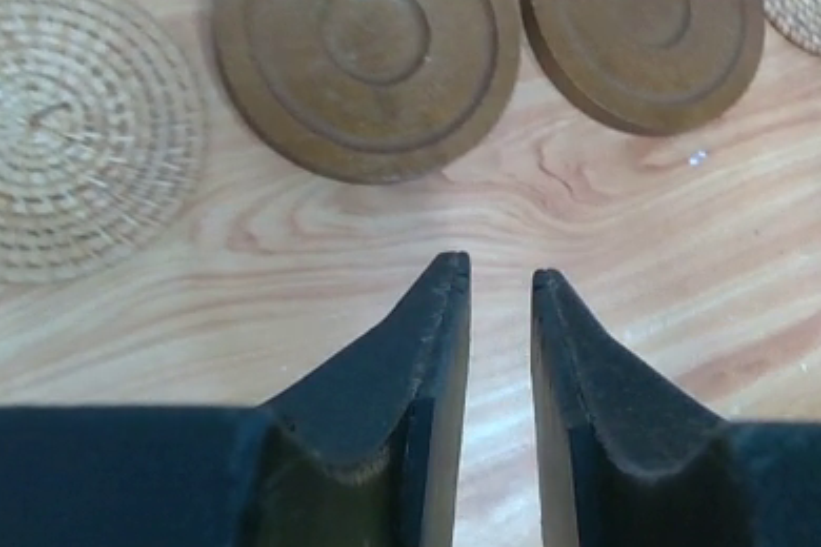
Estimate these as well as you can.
**Question:** Seen in the photo, is the dark brown coaster seen at <365, 22> positioned left or right of the tan woven coaster seen at <22, 112>?
**Answer:** right

**Question:** Considering only the image's vertical axis, to reach the tan woven coaster seen at <22, 112>, which way does the dark brown coaster seen at <365, 22> need to move?
**Answer:** down

